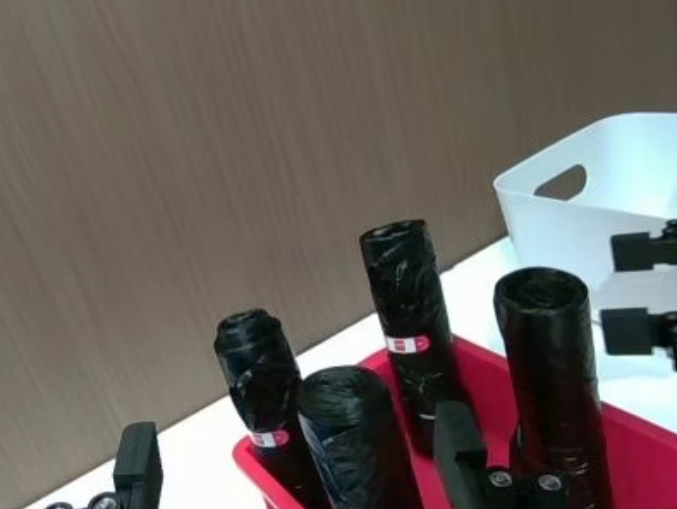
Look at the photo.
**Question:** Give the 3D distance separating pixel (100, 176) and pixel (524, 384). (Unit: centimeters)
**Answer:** Straight line: 34.7 centimeters.

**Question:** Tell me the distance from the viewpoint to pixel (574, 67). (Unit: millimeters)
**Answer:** Approximately 764 millimeters.

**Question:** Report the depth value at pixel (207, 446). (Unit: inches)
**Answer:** Approximately 22.3 inches.

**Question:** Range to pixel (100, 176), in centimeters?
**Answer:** Estimated at 51.6 centimeters.

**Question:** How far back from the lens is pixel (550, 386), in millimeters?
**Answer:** Approximately 347 millimeters.

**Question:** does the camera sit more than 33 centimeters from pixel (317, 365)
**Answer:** yep

